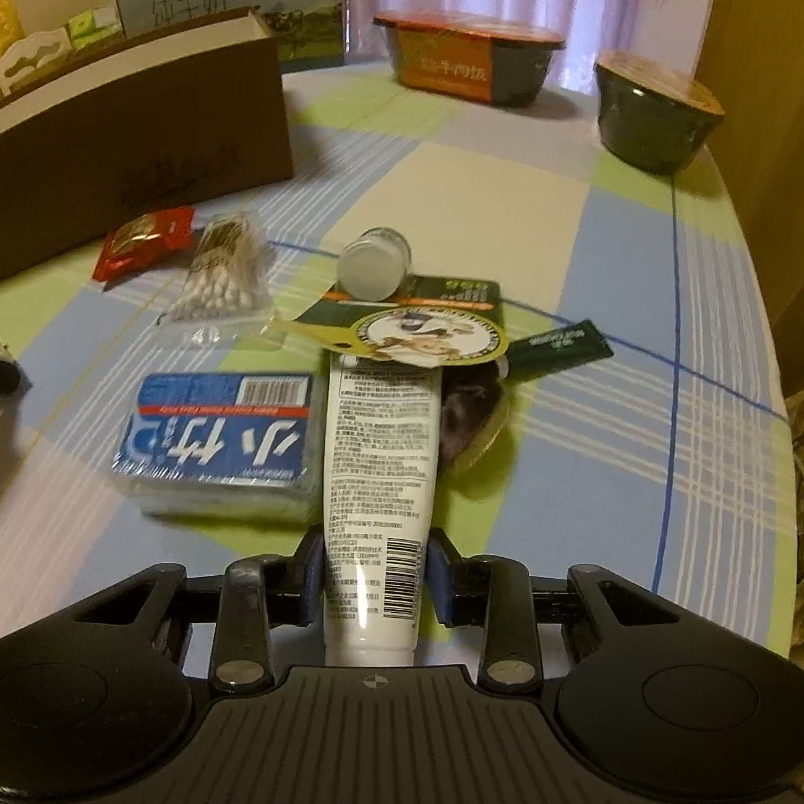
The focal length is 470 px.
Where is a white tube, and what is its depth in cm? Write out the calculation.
Pixel: (376, 495)
Opposite edges: (323, 509), (432, 515)
Apparent span = sqrt((432 - 323)^2 + (515 - 509)^2) = 109 px
True span: about 3.2 cm
Depth = focal length * true span / apparent span = 470 * 3.2 / 109 = 13.8 cm
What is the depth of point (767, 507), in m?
0.173
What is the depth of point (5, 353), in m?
0.205
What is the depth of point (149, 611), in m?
0.070
